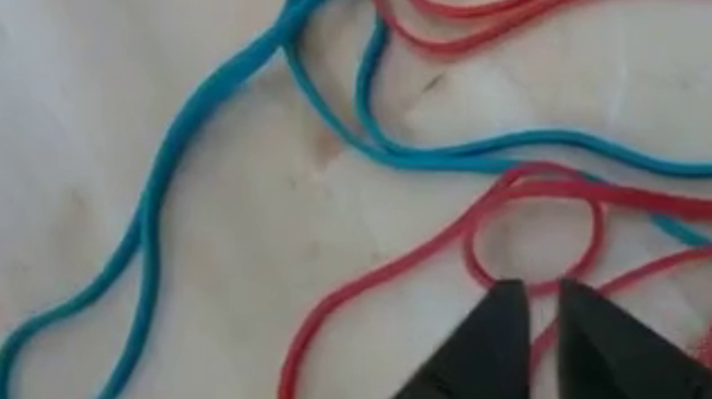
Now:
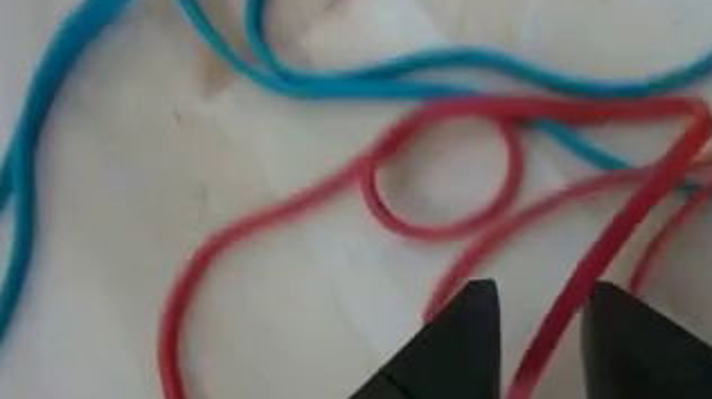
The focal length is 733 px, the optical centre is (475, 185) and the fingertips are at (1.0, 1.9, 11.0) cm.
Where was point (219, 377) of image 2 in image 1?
out of view
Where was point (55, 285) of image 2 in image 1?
[178, 332]
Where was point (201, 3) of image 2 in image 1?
[315, 81]
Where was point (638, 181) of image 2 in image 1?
out of view
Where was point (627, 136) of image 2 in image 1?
[708, 213]
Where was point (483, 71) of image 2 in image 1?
[574, 150]
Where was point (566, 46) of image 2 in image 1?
[650, 129]
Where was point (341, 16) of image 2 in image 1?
[441, 96]
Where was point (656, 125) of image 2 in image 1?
out of view
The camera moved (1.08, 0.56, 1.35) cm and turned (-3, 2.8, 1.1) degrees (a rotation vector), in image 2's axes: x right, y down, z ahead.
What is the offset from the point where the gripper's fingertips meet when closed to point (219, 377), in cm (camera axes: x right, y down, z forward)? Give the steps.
Same point in image 1: out of view, so can't triangulate
Depth by eye ≈ 12.8 cm
Right of the camera = (x - centre x) · depth / focal length = (219 - 475) · 12.8 / 733 = -4.5 cm
Down from the camera = (y - centre y) · depth / focal length = (377 - 185) · 12.8 / 733 = 3.4 cm
From the fingertips = (right, down, depth) - fingertips = (-4.5, 3.4, 12.8) - (1.0, 1.9, 11.0) = (-5.5, 1.5, 1.8) cm
If I closed now, would that point be between the fingertips? no
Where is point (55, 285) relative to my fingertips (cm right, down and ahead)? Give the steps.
Same point in image 1: (178, 332)
Lens distortion: small
Without the rotation = (178, 332) rotated by (3, -2.8, -1.1) degrees = (141, 301)
Parallax in x = 141 - 55 = 86 px
Pixels from centre = 141 - 475 = -334 px
Depth = (focal length · move right - pixels from centre · move ahead) / parallax = (733 · 1.08 - (-334) · 1.35) / 86 = (791.64 - (-450.9)) / 86 = 1242.54 / 86 = 14.4 cm
Right of the camera = (x - centre x) · depth / focal length = (55 - 475) · 14.4 / 733 = -8.3 cm
Down from the camera = (y - centre y) · depth / focal length = (285 - 185) · 14.4 / 733 = 2.0 cm
From the fingertips = (right, down, depth) - fingertips = (-8.3, 2.0, 14.4) - (1.0, 1.9, 11.0) = (-9.3, 0.1, 3.4) cm
If I closed now, would that point be between the fingertips? no
